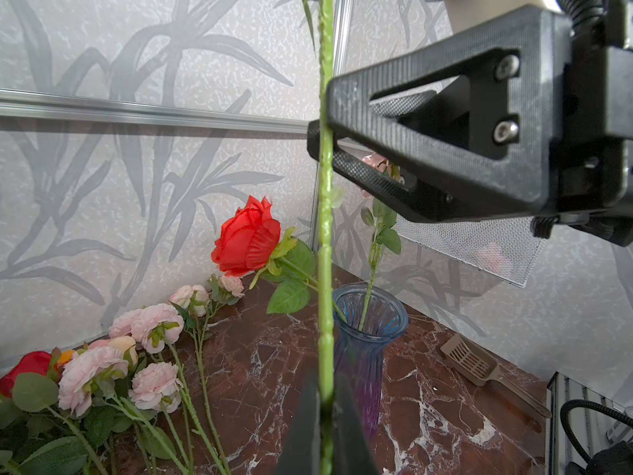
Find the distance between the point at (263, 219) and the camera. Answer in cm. 26 cm
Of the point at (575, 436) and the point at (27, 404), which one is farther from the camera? The point at (575, 436)
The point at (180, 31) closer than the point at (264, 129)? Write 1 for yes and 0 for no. 1
